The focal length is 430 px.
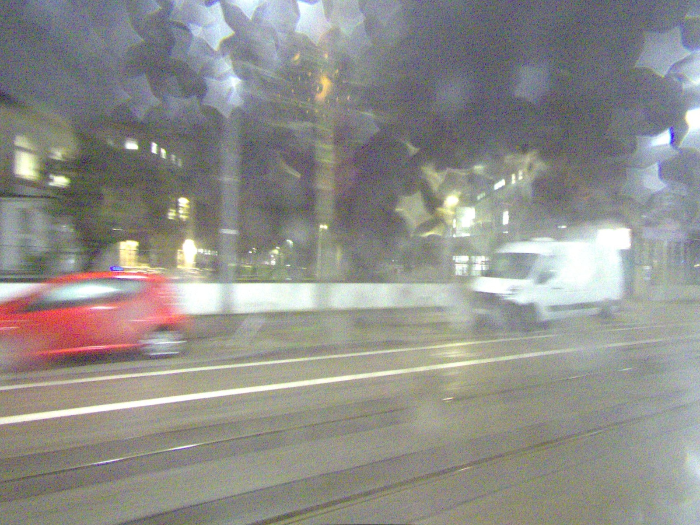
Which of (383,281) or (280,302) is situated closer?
(280,302)

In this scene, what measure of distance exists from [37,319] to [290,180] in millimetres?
15932

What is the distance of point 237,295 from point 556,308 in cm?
917

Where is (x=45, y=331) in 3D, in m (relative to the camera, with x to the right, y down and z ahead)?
(-4.63, 1.01, 6.82)

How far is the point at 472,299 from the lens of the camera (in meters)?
11.9

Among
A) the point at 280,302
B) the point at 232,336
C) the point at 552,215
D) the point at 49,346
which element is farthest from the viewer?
the point at 552,215

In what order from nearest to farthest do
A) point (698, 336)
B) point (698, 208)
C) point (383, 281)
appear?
1. point (698, 336)
2. point (383, 281)
3. point (698, 208)

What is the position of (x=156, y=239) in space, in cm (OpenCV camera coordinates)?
(-739, -82, 1697)

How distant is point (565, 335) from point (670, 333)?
288cm

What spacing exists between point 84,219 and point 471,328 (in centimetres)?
1299

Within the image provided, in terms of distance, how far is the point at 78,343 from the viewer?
701 cm

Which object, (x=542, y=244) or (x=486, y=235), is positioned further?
(x=486, y=235)

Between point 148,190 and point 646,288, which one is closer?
point 148,190

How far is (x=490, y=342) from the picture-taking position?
902 centimetres

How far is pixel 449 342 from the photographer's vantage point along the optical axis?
9142 millimetres

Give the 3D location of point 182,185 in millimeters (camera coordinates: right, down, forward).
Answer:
(-6722, -2972, 17751)

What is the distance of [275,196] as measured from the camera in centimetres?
2421

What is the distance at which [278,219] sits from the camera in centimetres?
2257

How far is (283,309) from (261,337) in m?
4.27

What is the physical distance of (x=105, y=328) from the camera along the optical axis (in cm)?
718

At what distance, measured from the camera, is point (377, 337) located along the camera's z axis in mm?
9297

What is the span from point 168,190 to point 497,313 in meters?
13.1

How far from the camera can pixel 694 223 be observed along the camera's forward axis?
37.2 metres
